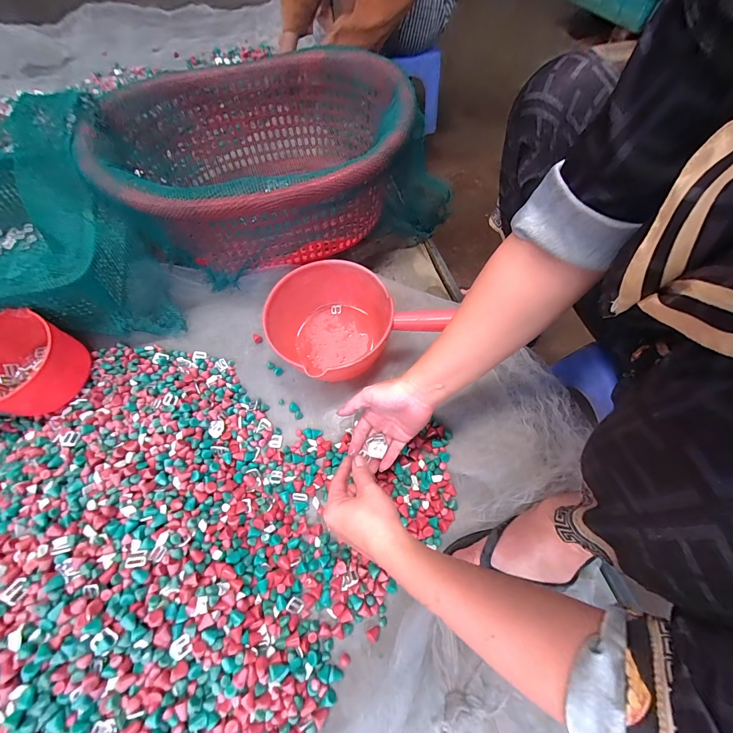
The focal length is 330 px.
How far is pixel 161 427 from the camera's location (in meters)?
0.473

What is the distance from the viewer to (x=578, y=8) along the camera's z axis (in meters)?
1.386

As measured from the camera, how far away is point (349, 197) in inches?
20.74

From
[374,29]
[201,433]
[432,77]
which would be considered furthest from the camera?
[432,77]

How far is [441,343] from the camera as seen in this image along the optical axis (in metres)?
0.365

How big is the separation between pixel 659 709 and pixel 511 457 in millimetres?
275

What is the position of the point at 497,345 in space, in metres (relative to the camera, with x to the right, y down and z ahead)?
(0.133, -0.021, 0.332)

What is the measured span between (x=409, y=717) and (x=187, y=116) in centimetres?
102.5

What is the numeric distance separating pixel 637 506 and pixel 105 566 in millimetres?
506

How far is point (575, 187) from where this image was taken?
0.778ft

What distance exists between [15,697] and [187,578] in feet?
0.527

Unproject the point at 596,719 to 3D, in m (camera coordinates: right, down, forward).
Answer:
(0.137, 0.210, 0.194)

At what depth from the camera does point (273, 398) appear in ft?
1.733

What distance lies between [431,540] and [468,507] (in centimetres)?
6.7

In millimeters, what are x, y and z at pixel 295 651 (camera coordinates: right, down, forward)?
(-84, 336, 386)

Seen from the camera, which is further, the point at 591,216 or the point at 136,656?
the point at 136,656

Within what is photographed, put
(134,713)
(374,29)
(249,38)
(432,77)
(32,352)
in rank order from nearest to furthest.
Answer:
(134,713) → (32,352) → (374,29) → (432,77) → (249,38)

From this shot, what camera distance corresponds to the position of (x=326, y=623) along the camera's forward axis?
0.407 m

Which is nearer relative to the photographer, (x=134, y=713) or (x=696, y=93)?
(x=696, y=93)

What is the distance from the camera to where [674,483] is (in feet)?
0.517

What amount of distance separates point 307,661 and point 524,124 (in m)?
0.669

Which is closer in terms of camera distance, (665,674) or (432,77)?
(665,674)

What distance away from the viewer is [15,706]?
310mm
